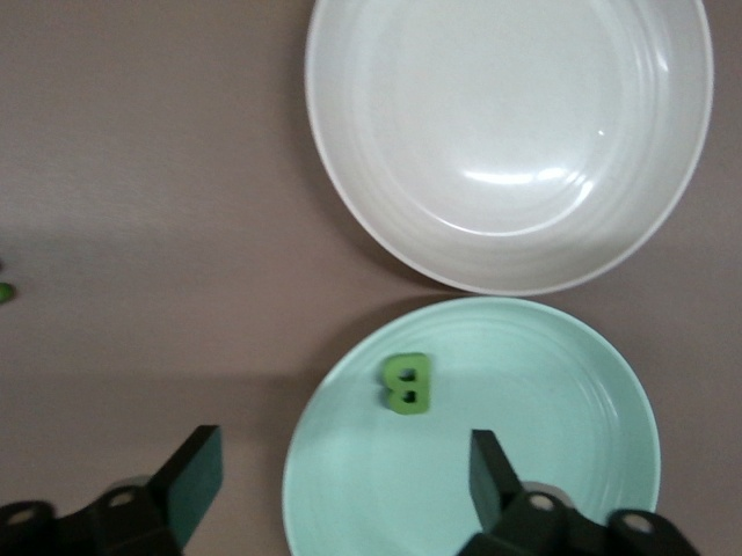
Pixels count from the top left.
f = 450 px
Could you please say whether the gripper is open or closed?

The gripper is open, with its two jaws apart.

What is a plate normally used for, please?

Serving or holding food.

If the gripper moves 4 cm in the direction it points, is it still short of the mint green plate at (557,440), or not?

yes

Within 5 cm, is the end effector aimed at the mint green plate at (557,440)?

no

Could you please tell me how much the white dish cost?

Sorry, the photo can't show that.

